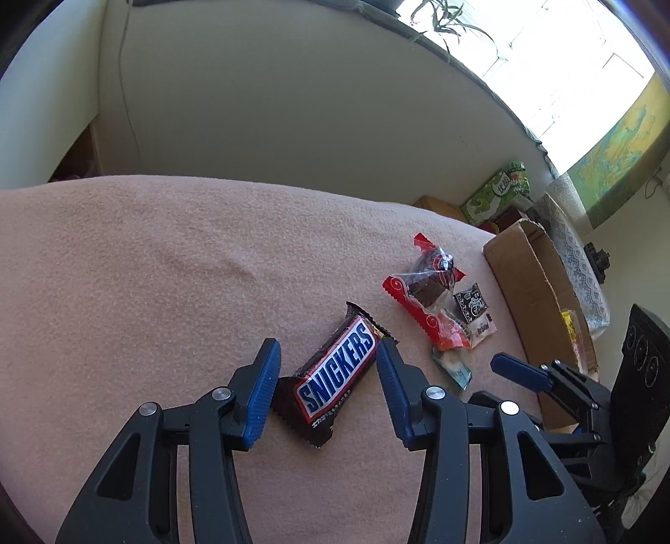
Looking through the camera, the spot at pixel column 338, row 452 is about 116mm away.
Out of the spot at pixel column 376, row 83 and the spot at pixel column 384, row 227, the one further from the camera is the spot at pixel column 376, row 83.
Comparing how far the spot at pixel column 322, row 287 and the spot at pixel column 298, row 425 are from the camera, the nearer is the spot at pixel column 298, row 425.
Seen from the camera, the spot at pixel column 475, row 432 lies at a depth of 60mm.
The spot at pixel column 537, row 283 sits 207mm from the camera.
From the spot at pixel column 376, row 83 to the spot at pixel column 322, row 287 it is 512mm.
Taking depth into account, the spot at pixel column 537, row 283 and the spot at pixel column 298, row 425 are 263mm apart.
